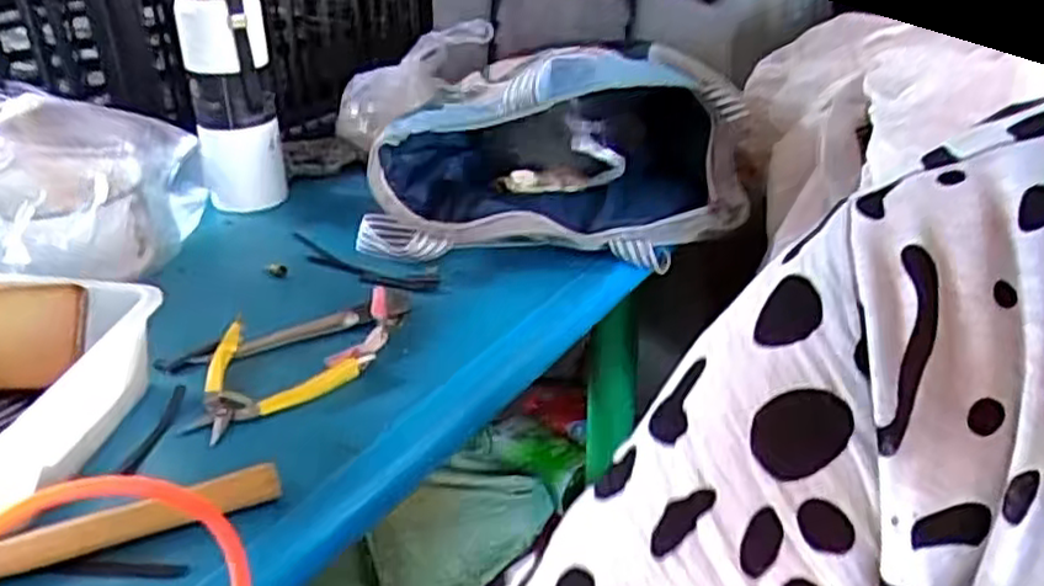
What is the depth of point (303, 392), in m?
0.654
